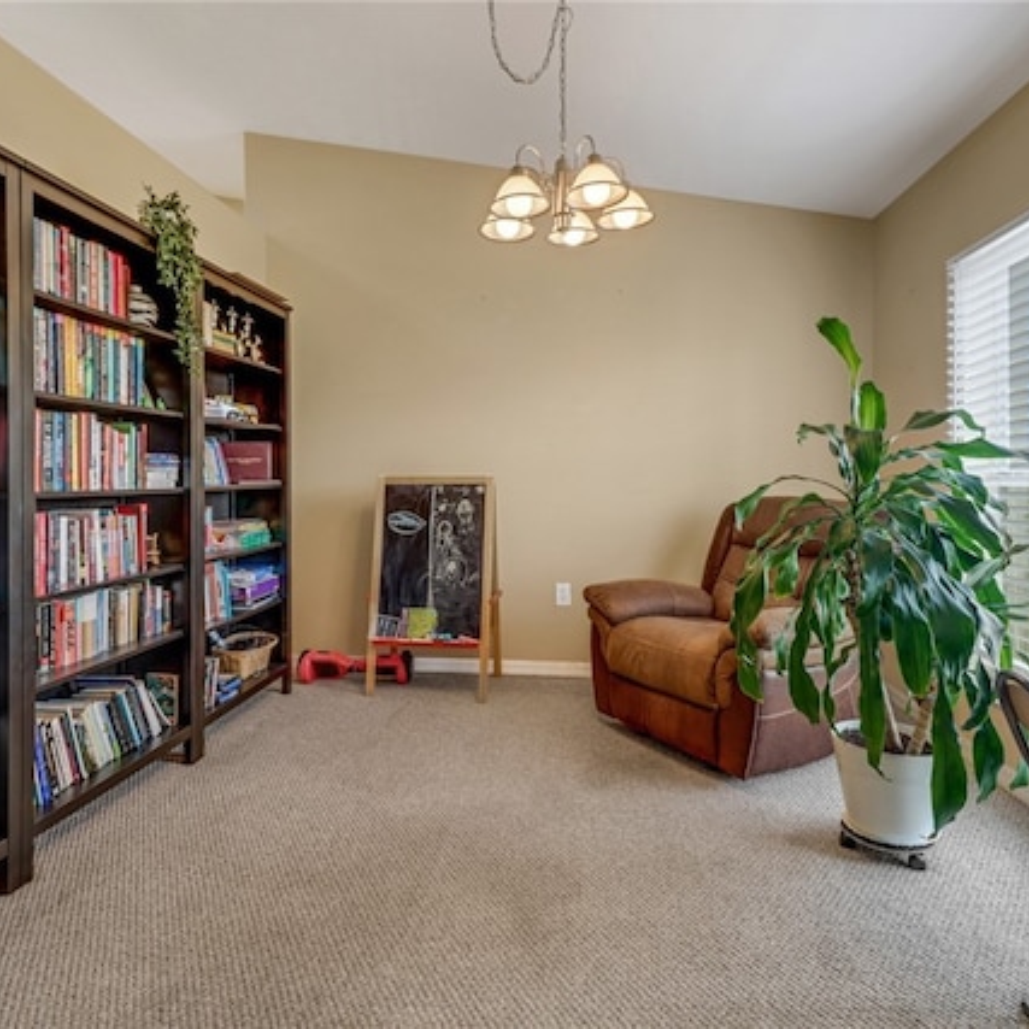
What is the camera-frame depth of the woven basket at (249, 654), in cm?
315.8
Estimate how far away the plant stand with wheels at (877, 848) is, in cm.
192.4
